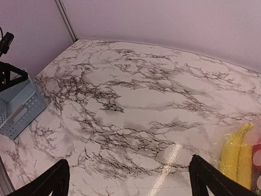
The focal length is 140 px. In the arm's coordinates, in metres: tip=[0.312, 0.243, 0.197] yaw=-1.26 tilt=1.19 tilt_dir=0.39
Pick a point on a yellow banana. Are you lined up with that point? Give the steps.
Yellow banana: pixel (231, 153)
Spot straight below the gripper: (147, 187)
Gap right in the image ≈ 0.178 m
Gap up in the image ≈ 0.030 m
Image right, in the arm's axes = (cos(yaw), sin(yaw)) = (cos(-1.26), sin(-1.26)) = (0.306, -0.952)
Image up, in the arm's axes = (-sin(yaw), cos(yaw)) = (0.952, 0.306)
Move = gap right × image right + gap up × image up = 0.178 × (0.306, -0.952) + 0.030 × (0.952, 0.306) = (0.083, -0.160) m
Goal = tip + move = (0.312, 0.243) + (0.083, -0.160) = (0.395, 0.083) m
Distance to move = √(0.083² + (-0.160)²) = 0.180 m
Lined up (within 0.02 m)? 0.180 ≥ 0.02, so no
